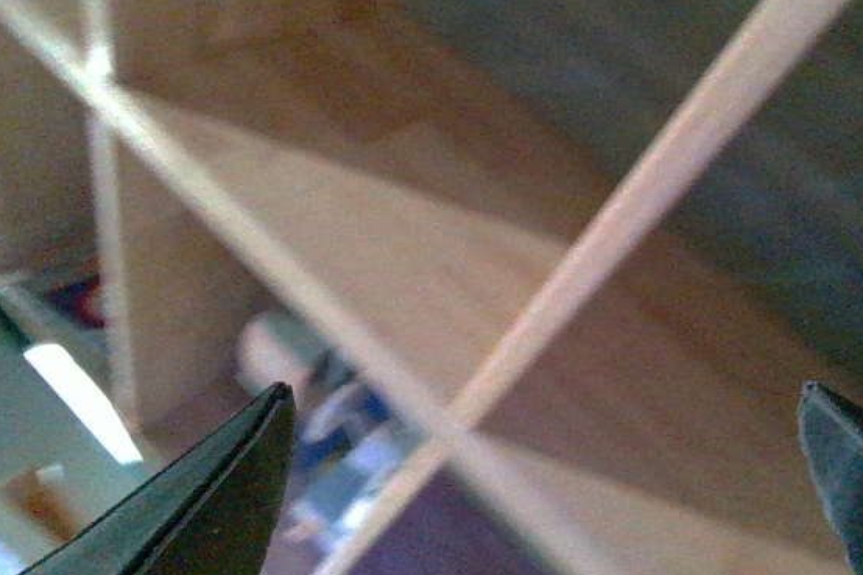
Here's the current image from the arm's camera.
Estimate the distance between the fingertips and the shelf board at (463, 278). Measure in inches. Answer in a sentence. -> The separation between the fingertips and the shelf board at (463, 278) measures 13in.
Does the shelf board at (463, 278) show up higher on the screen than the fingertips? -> Yes.
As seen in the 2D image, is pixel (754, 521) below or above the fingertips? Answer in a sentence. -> Pixel (754, 521) appears below the fingertips in the 2D image.
